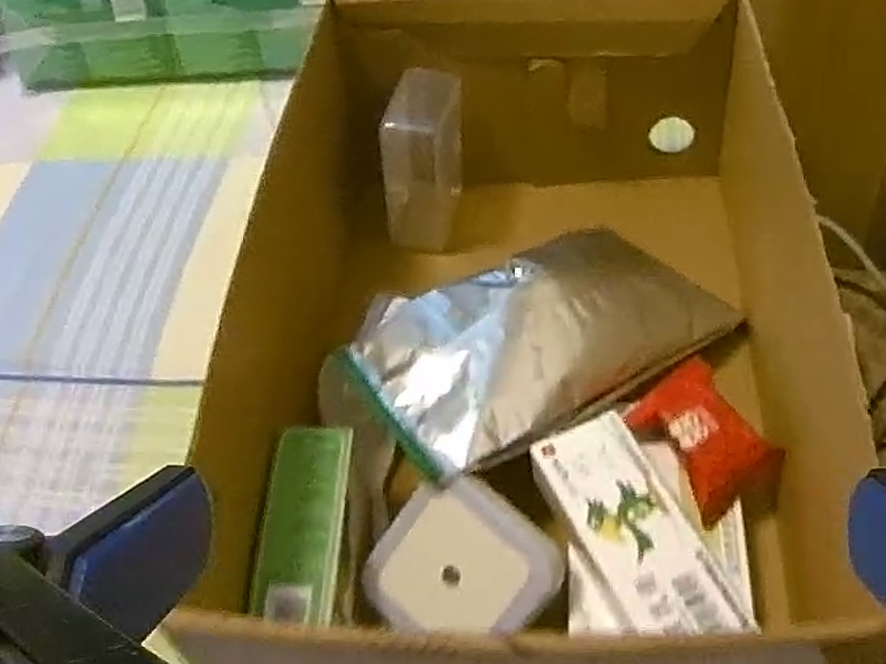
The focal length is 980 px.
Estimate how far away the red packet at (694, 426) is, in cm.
40.4
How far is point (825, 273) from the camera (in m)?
0.33
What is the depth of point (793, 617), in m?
0.35
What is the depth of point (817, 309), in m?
0.34
